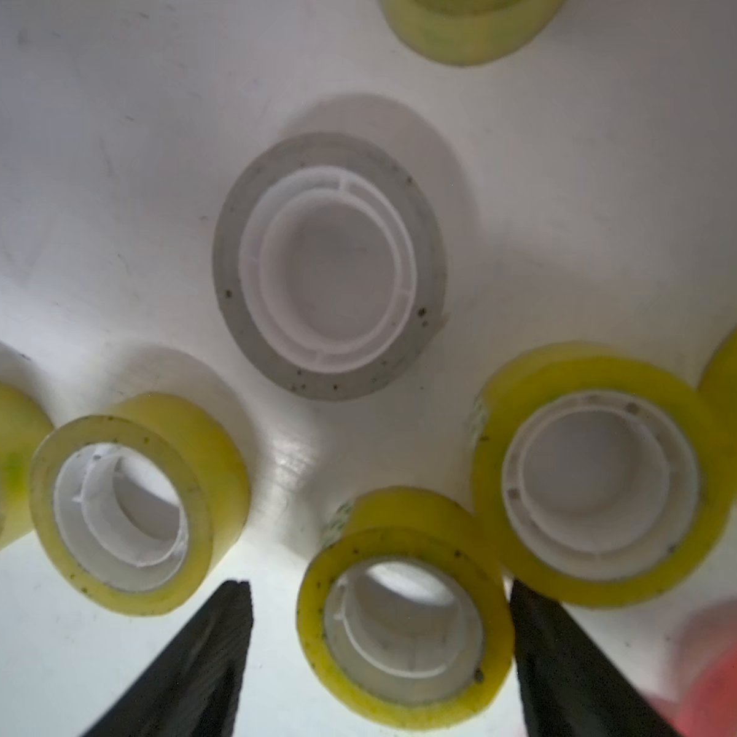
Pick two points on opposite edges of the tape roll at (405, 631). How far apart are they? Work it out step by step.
Physical size ≈ 4.7 cm
Edge pixels: (298, 632), (503, 589)
Size in the image = sqrt((503 - 298)^2 + (632 - 589)^2) = 209 px
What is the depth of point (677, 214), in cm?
8.2
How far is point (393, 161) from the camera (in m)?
0.087
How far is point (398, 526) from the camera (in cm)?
8.7
